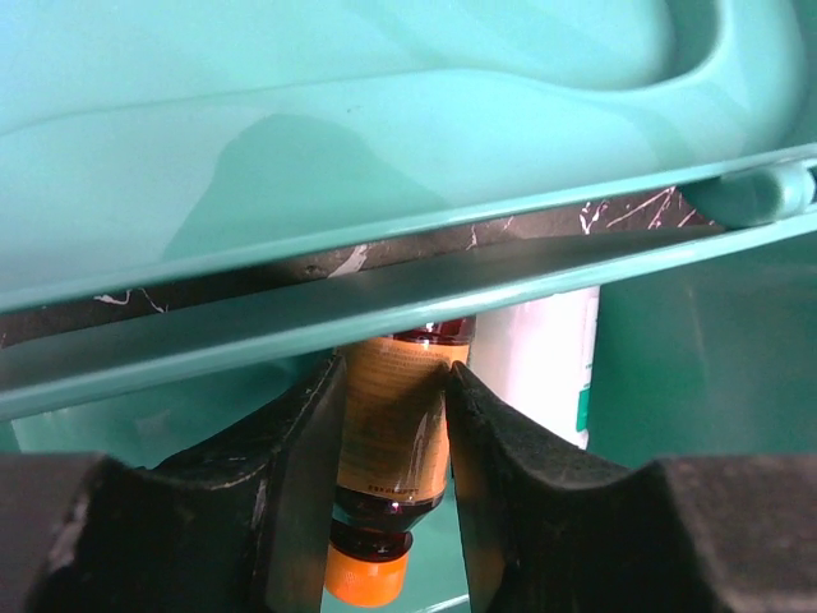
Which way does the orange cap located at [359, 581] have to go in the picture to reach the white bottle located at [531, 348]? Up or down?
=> up
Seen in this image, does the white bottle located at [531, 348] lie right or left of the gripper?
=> right
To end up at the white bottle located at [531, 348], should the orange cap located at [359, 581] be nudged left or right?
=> right
